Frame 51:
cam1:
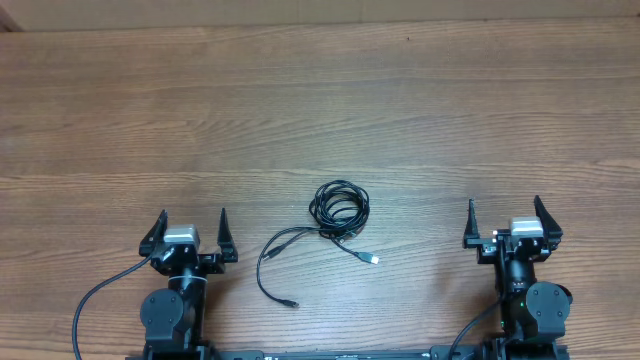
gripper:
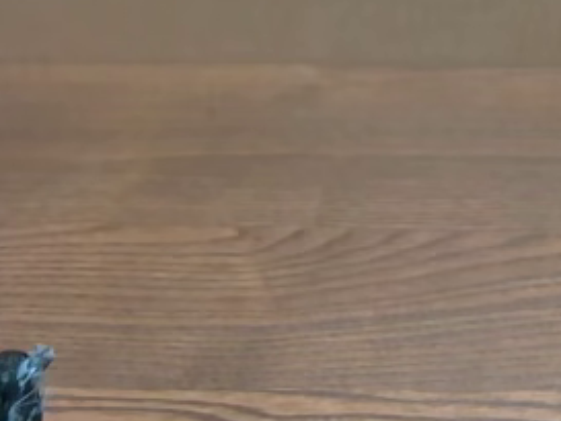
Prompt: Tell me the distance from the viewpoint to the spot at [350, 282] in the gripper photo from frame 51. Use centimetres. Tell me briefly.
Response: Depth: 36.7 cm.

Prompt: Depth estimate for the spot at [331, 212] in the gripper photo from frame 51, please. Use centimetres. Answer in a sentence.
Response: The depth is 42.1 cm.

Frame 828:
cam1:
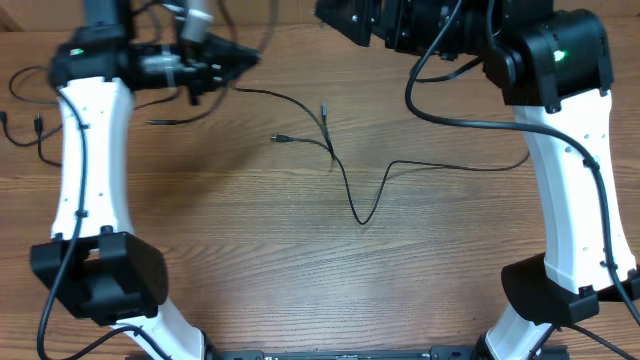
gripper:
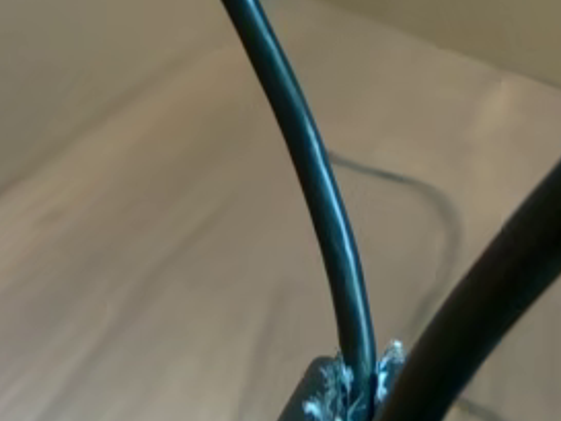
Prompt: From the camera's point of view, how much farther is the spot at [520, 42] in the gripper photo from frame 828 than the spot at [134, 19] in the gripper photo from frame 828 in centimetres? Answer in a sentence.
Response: The spot at [520, 42] in the gripper photo from frame 828 sits 23.5 cm further back.

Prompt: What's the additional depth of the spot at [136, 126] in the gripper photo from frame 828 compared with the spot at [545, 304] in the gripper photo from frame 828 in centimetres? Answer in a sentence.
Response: The spot at [136, 126] in the gripper photo from frame 828 sits 11.2 cm further back.

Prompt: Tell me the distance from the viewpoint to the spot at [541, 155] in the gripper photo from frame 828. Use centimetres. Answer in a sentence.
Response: Its depth is about 82.2 cm.

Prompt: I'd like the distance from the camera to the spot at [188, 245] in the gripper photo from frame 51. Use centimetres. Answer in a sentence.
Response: It's roughly 40.6 cm from the lens.

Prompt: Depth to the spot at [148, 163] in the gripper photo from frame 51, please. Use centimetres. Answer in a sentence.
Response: I'd estimate 48.7 cm.

